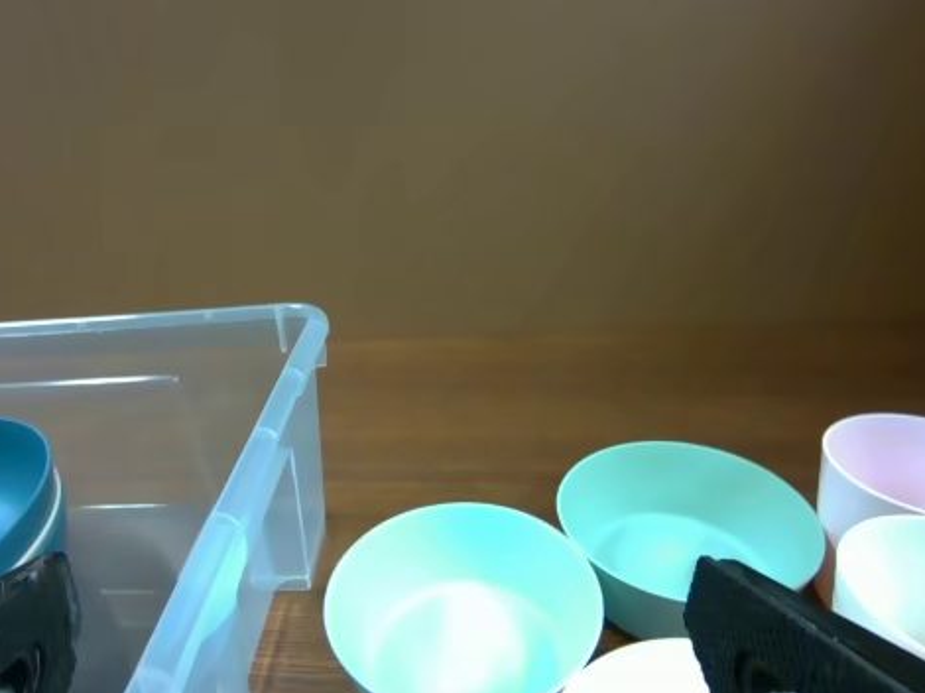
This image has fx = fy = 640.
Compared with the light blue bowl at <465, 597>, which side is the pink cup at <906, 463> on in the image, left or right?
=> right
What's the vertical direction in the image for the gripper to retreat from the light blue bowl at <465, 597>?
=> up
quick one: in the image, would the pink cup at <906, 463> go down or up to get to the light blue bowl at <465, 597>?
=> down
